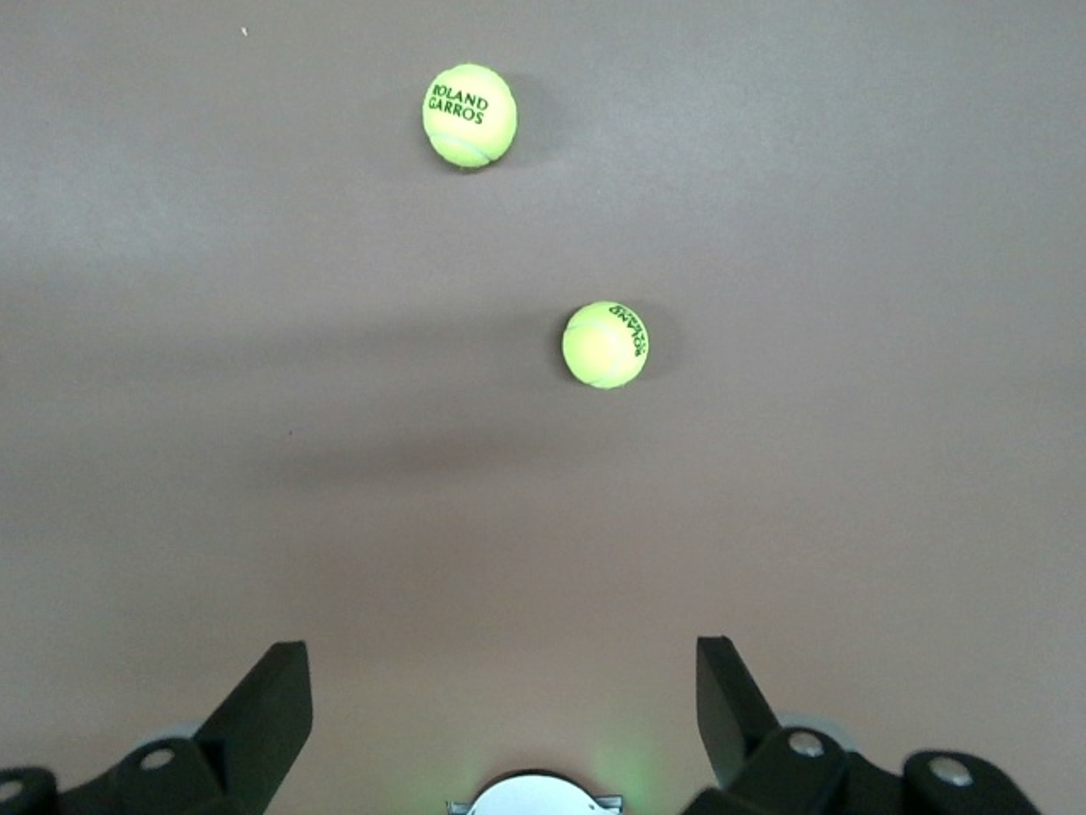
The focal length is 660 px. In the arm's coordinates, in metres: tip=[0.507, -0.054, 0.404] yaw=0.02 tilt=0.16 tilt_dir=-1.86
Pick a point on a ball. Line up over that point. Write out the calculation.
Ball: at (469, 109)
Where the gripper would land: (552, 352)
Error right in the image ≈ -0.052 m
Error up in the image ≈ 0.182 m
Image right, in the arm's axes = (cos(yaw), sin(yaw)) = (cos(0.02), sin(0.02)) = (1.000, 0.020)
Image up, in the arm's axes = (-sin(yaw), cos(yaw)) = (-0.020, 1.000)
Move = error right · image right + error up · image up = -0.052 · (1.000, 0.020) + 0.182 · (-0.020, 1.000) = (-0.056, 0.181) m
Target = tip + move = (0.507, -0.054) + (-0.056, 0.181) = (0.451, 0.127) m
Length of the move = √((-0.056)² + 0.181²) = 0.189 m
Lined up to begin with (within 0.02 m)? 0.189 ≥ 0.02, so no
